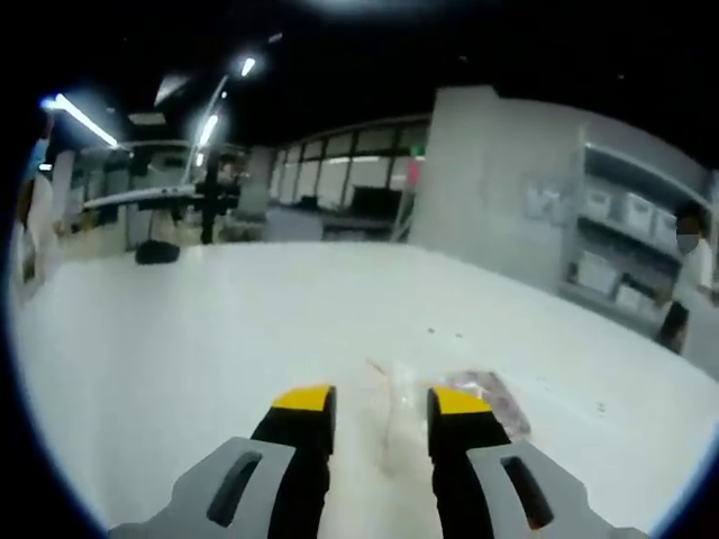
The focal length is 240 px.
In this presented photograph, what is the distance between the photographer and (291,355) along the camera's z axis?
0.626 ft

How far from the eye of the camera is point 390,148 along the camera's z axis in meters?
3.63

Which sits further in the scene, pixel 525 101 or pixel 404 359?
pixel 525 101

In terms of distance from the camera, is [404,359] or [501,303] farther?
[501,303]

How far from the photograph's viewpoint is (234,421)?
0.358 feet

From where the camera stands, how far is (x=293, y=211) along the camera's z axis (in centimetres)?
226.9

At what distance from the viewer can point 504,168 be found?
240.8cm

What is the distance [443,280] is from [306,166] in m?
5.19

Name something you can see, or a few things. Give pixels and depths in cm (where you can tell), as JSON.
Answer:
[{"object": "wide white tabletop", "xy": [202, 327], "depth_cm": 18.9}, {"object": "clear bag", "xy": [508, 408]}]

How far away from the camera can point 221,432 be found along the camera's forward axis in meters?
0.10

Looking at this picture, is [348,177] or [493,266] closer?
[493,266]

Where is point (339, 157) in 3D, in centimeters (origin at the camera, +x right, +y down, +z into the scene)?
(-69.0, -243.0, 428.5)

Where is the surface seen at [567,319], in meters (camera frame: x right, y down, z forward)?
(0.452, 0.095, 0.411)

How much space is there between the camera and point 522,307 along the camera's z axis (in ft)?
1.44

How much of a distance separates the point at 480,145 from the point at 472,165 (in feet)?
1.04

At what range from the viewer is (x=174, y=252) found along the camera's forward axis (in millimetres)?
317

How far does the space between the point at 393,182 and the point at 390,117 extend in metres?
1.28

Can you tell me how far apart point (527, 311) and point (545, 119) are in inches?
122.38
